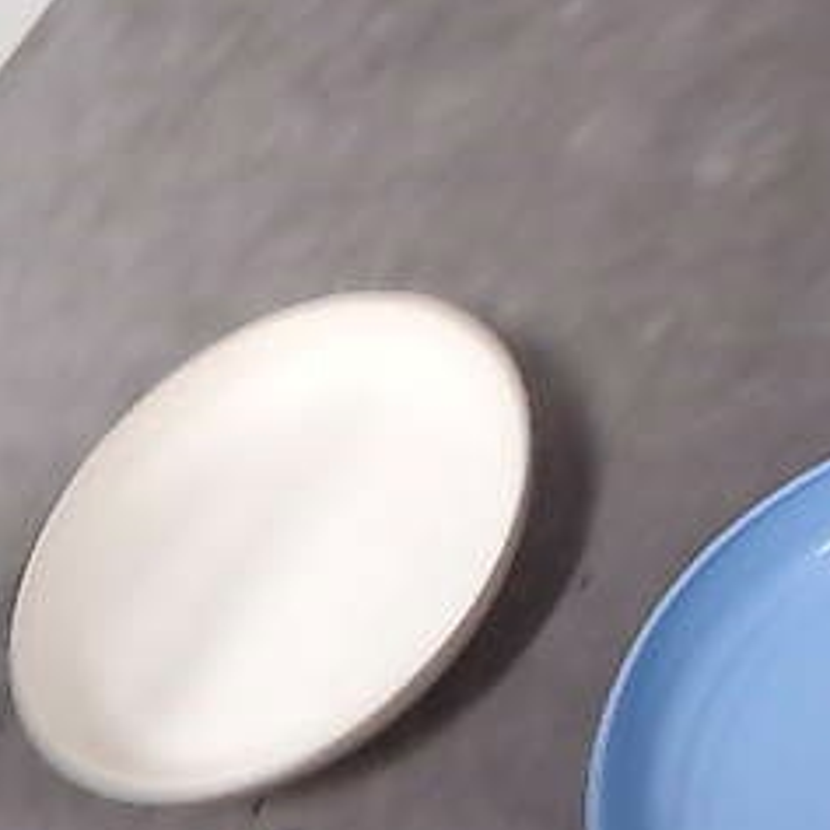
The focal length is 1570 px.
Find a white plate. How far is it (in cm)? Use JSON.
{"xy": [274, 551], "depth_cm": 54.0}
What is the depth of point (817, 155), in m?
0.511
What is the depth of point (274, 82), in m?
0.735
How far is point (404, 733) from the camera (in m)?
0.468
